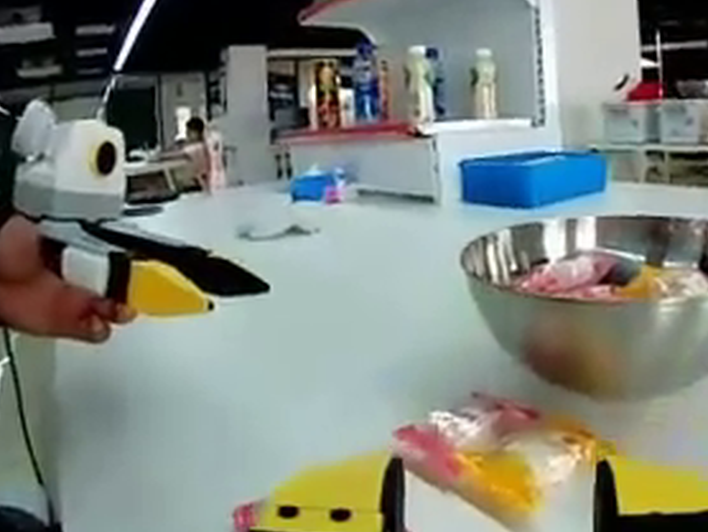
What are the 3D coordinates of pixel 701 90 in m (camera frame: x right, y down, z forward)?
(1.723, -0.879, 2.185)

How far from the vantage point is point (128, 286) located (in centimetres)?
28.1

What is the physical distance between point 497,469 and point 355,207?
0.972 metres

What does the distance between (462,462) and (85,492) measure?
0.698 ft

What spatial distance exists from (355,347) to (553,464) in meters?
0.232

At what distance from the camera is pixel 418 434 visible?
275 mm

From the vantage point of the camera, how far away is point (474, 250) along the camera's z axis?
349mm

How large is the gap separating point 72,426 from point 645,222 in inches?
17.91

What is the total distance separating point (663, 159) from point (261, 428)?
2776mm

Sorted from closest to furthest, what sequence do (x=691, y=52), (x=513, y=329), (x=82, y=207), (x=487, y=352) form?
1. (x=513, y=329)
2. (x=82, y=207)
3. (x=487, y=352)
4. (x=691, y=52)

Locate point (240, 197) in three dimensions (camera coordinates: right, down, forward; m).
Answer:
(-0.338, -0.192, 1.552)

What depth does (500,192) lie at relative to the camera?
3.256ft

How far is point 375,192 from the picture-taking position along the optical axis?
1274mm

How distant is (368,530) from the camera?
0.253ft

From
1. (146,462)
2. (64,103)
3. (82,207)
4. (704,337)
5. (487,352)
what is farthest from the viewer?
(64,103)

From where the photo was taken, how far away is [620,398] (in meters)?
0.263

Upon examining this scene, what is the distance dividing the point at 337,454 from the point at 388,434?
0.111ft

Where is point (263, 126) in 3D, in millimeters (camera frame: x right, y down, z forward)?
(-1347, -1938, 7452)

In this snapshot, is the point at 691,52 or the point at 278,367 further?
the point at 691,52

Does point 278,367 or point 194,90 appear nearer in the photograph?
point 278,367

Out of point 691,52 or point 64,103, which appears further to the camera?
point 64,103

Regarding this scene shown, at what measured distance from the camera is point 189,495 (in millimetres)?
263

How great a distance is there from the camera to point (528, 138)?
3.873 ft
